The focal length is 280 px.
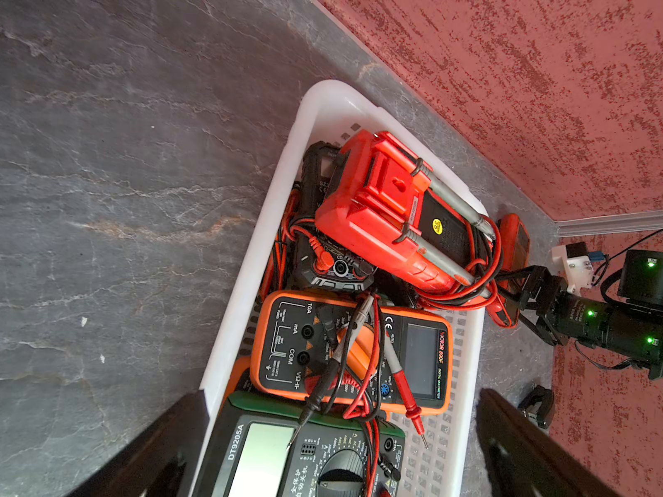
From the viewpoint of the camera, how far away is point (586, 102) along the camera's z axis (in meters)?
0.40

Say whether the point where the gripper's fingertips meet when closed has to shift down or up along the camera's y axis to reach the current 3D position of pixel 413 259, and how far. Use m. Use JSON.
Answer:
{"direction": "up", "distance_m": 0.042}

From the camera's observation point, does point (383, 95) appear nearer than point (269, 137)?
No

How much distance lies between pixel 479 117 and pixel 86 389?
591 mm

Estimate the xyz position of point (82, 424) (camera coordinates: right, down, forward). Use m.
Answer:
(-0.177, 0.117, 0.204)

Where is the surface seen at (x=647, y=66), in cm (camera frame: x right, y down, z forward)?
(38.8, -20.9, 32.9)

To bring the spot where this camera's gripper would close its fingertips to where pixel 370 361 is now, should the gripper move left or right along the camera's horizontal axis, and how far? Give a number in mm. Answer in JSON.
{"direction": "right", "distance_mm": 26}

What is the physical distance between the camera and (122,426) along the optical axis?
216 millimetres

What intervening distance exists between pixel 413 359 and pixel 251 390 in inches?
5.39

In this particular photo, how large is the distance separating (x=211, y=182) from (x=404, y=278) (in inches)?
7.48

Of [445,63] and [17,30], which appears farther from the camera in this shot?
[445,63]

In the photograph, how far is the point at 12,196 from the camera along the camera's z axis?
0.627 ft

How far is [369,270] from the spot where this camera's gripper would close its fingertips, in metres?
0.13

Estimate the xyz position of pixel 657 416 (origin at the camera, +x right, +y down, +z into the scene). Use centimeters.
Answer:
(66.1, 31.7, 54.8)

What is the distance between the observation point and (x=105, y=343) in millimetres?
213

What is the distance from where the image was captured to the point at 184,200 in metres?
0.25

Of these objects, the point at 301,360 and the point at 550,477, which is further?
the point at 301,360

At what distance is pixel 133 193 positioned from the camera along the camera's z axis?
22.7 cm

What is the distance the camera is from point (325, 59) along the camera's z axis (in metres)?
0.34

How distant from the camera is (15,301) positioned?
190 millimetres

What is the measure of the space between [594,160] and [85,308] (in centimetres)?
75.1

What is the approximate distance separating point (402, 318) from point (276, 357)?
11.2 cm

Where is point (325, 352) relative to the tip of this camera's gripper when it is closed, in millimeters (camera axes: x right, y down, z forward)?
(-7, 28, 128)

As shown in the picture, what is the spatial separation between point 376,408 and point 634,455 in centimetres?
73.5

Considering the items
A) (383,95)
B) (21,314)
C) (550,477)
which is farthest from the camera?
(383,95)

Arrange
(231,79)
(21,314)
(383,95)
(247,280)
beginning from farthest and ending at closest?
(383,95) > (231,79) > (21,314) > (247,280)

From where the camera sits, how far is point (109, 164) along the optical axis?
0.719 feet
